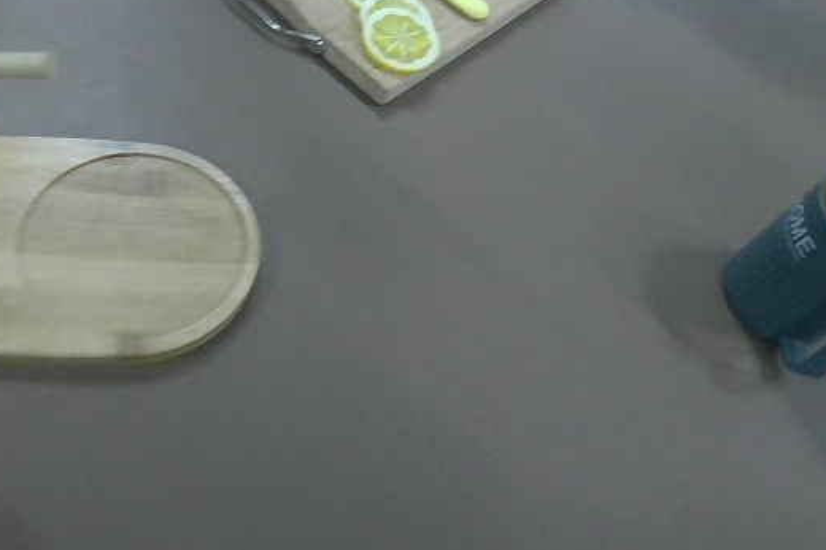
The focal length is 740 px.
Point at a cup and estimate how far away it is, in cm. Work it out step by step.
Position in the image: (795, 283)
Edges: (795, 204), (795, 371)
Apparent size = 371 - 204 = 167 px
Real size ≈ 10.7 cm
Depth = focal length × real size / apparent size = 740 × 10.7 / 167 = 47.4 cm
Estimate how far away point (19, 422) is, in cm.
34.9
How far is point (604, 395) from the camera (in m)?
0.439
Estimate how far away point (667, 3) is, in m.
0.699
